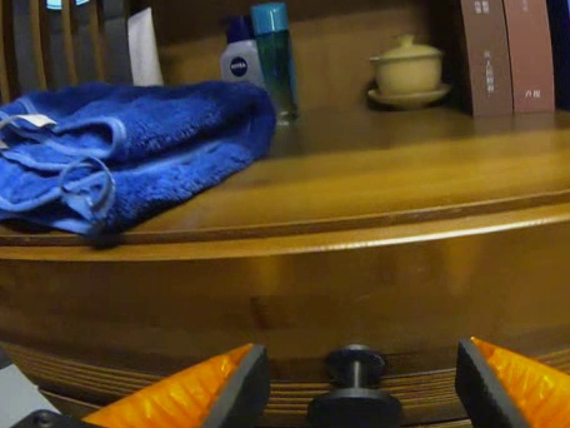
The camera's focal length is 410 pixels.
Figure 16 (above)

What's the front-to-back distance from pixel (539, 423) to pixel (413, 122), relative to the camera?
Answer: Roughly 237 mm
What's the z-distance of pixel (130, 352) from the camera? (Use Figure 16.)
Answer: Roughly 185 mm
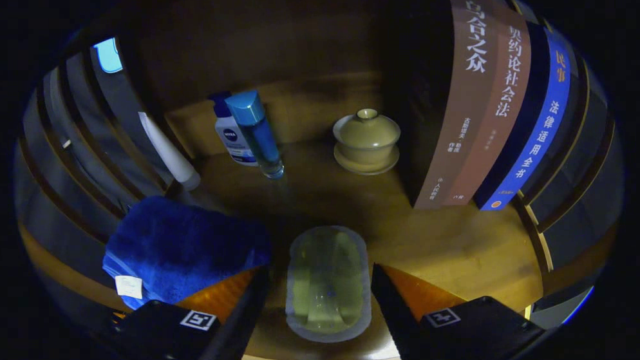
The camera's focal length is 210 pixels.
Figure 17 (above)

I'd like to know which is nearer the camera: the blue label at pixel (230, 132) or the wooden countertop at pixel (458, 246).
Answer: The wooden countertop
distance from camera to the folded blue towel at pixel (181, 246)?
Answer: Roughly 155 mm
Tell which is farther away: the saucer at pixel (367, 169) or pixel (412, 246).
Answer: The saucer at pixel (367, 169)
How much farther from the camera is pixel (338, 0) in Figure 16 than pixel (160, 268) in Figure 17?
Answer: 271 mm
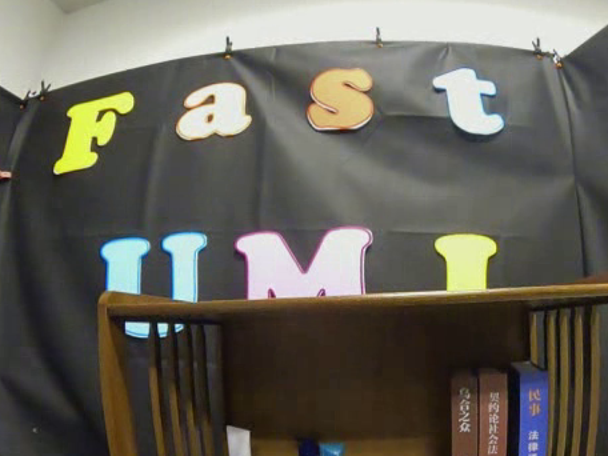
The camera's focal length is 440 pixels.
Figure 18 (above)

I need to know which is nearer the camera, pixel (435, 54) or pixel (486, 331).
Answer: Pixel (486, 331)
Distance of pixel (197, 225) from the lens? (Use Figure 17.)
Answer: Roughly 171 mm
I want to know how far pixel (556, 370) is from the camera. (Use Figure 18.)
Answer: Roughly 498 mm
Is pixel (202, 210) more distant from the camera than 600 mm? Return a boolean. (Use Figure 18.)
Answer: True
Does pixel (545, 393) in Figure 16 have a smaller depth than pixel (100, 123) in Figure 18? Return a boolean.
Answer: True
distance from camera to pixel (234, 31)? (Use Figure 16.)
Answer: Roughly 404 mm
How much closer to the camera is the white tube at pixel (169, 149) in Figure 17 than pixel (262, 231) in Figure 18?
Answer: 891 mm
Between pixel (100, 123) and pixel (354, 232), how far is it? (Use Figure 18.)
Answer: Roughly 943 mm
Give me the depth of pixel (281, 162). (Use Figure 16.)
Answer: Roughly 256 mm
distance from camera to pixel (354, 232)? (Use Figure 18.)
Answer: Roughly 1092 mm
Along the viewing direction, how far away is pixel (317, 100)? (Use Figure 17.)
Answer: Roughly 274 mm
